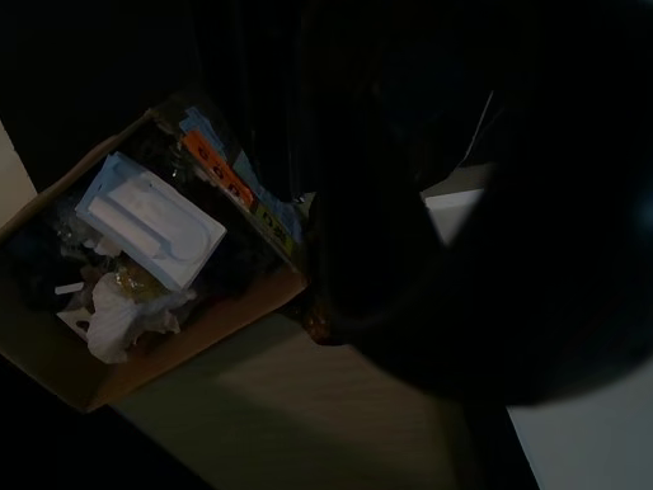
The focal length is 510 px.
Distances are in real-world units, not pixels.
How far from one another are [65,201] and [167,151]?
0.140 metres

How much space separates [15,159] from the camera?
0.697m

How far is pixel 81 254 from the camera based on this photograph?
0.695 metres

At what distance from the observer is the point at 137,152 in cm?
60.5

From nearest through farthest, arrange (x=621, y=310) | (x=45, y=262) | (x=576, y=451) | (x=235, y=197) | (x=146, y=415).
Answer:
(x=621, y=310)
(x=576, y=451)
(x=235, y=197)
(x=45, y=262)
(x=146, y=415)

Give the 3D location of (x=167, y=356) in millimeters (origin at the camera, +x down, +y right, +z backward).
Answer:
(156, -224, -698)

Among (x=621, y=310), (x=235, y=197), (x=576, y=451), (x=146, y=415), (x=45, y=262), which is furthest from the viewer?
(x=146, y=415)

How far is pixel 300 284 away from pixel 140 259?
19.3 cm

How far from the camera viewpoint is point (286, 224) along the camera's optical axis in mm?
660

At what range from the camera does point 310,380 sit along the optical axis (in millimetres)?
874

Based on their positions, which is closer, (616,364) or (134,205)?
(616,364)

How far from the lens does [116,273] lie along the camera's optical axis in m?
0.653

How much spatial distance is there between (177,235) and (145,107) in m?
0.192

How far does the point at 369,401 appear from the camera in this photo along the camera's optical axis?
2.939 feet

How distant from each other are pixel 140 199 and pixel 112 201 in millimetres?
34

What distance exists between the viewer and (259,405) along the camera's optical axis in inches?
35.69

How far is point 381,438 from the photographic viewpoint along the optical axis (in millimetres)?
942

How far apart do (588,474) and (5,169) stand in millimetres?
775

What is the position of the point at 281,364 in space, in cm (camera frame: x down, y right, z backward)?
(20.5, -7.7, -85.9)

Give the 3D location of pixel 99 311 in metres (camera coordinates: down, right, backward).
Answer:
(0.090, -0.305, -0.665)

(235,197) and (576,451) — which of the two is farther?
(235,197)

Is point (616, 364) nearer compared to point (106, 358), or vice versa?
point (616, 364)
